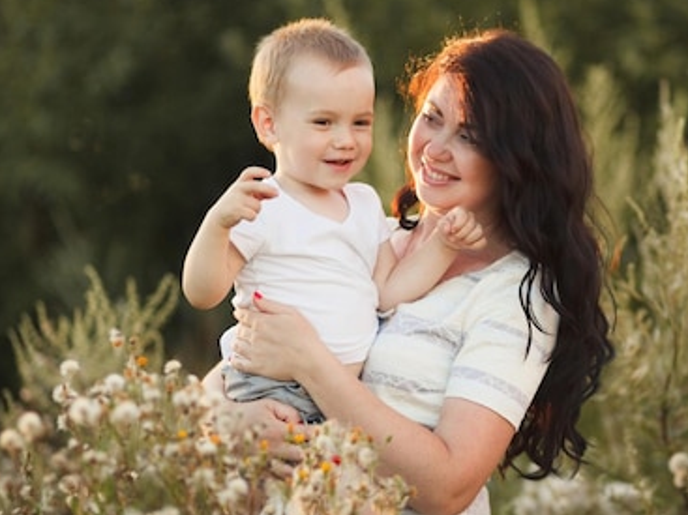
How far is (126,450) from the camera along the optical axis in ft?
8.32

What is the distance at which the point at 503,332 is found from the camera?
2900 mm

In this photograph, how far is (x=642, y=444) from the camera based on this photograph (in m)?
4.31

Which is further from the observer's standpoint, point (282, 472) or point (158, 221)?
point (158, 221)

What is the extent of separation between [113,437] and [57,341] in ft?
7.10

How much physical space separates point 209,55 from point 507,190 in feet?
26.7

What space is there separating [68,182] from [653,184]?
19.5ft

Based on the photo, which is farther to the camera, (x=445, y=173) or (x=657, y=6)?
(x=657, y=6)

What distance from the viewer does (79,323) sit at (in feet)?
15.7

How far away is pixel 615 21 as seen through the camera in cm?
994

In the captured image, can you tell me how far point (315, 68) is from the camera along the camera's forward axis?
121 inches

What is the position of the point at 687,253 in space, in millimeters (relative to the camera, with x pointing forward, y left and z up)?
(4036, -940, 10)

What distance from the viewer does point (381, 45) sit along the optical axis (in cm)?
968

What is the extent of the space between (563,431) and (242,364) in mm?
708

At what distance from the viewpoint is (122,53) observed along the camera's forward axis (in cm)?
984

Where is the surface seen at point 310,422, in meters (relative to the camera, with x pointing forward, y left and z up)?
(3.01, 0.07, -0.33)

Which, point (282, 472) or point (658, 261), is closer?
point (282, 472)

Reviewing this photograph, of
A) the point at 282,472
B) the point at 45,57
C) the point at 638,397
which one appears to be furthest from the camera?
the point at 45,57

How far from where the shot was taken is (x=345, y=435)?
8.11 feet

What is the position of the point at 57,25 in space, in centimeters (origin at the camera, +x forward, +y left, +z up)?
(978, 186, 151)

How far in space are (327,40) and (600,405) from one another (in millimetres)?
1983

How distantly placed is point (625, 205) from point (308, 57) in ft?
10.1

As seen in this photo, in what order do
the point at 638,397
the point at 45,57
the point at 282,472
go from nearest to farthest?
the point at 282,472, the point at 638,397, the point at 45,57
